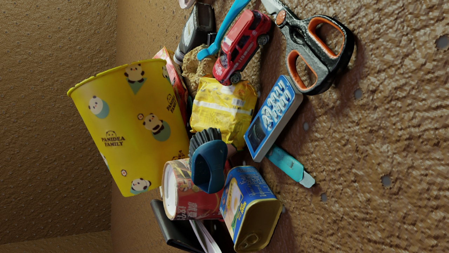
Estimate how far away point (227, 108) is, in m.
0.511
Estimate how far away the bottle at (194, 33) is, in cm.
73.5
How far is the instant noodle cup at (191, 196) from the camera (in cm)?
61.7
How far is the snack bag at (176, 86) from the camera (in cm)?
84.6
